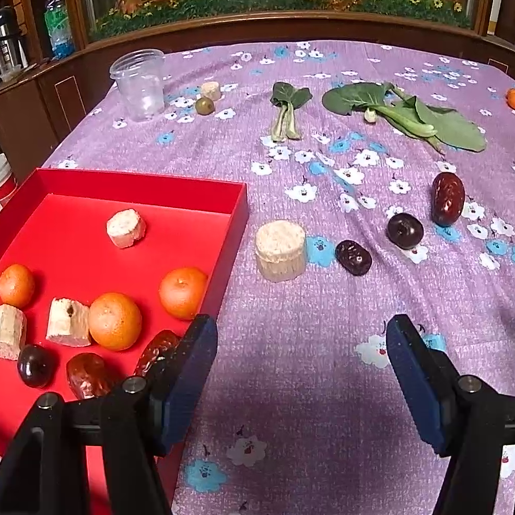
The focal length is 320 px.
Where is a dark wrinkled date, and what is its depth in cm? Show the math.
Pixel: (351, 254)
Edges: (338, 245), (368, 269)
Apparent span = √((368 - 338)² + (269 - 245)²) = 38 px
Physical span ≈ 2.6 cm
Distance from the camera = focal length · physical span / apparent span = 320 · 2.6 / 38 = 21.9 cm
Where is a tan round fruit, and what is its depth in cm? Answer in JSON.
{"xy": [113, 315], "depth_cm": 15.5}
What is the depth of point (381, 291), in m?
0.208
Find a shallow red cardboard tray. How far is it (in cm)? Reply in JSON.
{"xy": [52, 225], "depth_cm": 23.0}
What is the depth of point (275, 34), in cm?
108.8
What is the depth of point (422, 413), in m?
0.073
